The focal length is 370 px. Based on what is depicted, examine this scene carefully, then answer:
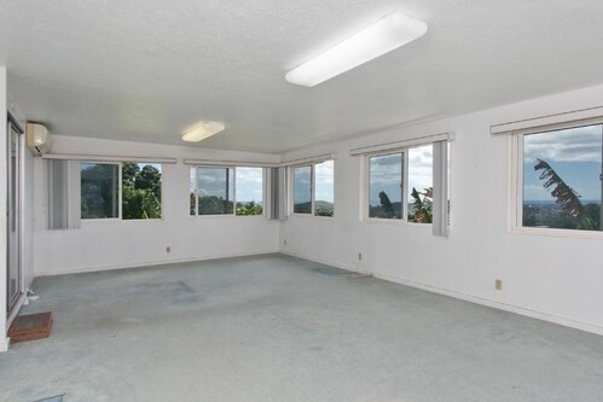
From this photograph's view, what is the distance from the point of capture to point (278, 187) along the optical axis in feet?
24.5

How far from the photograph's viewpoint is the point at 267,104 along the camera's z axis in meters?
3.85

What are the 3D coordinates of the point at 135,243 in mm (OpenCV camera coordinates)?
(-2738, 702, 6260)

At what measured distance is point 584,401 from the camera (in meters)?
2.05

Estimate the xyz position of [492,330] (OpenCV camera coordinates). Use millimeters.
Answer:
(1642, 1111, 3173)

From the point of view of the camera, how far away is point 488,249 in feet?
12.9

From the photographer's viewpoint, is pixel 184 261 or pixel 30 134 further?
pixel 184 261

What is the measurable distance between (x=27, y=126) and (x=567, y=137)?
5845 mm

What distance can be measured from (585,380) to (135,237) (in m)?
6.03

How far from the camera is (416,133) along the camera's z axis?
473 cm

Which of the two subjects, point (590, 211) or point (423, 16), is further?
point (590, 211)

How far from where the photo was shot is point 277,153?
7.62m

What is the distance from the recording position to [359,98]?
3.59 meters

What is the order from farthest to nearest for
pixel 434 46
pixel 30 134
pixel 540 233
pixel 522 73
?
1. pixel 30 134
2. pixel 540 233
3. pixel 522 73
4. pixel 434 46

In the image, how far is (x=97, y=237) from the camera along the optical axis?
593 cm

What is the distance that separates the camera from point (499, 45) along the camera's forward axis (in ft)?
7.62

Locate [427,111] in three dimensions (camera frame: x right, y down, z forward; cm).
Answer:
(138, -98, 407)

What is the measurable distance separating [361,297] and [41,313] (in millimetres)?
3254

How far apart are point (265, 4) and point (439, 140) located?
3052 millimetres

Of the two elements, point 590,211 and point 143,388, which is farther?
point 590,211

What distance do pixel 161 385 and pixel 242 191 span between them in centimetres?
534

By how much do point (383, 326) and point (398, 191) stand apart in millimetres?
2380

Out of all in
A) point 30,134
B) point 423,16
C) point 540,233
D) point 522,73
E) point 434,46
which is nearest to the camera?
point 423,16
